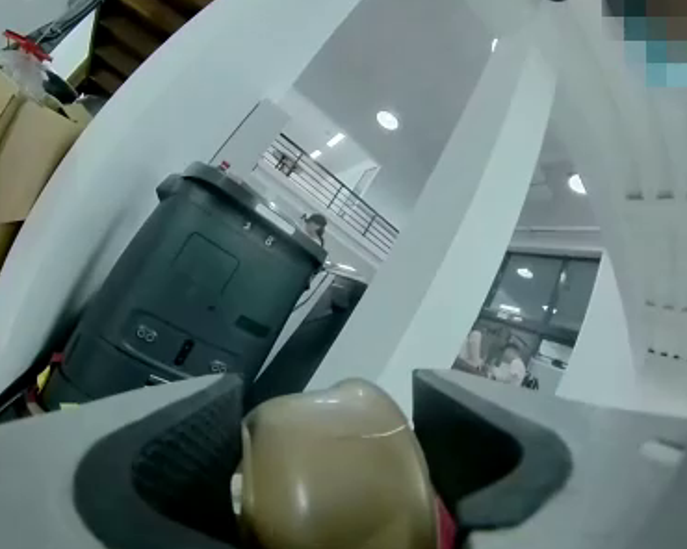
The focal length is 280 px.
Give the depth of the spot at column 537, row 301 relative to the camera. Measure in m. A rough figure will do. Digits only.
5.4

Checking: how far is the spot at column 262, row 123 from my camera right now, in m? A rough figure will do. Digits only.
1.8

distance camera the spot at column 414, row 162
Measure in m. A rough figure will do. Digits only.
5.6

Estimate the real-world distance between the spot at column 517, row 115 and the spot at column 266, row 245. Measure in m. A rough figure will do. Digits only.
0.9

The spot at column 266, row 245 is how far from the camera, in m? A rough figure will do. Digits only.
0.8

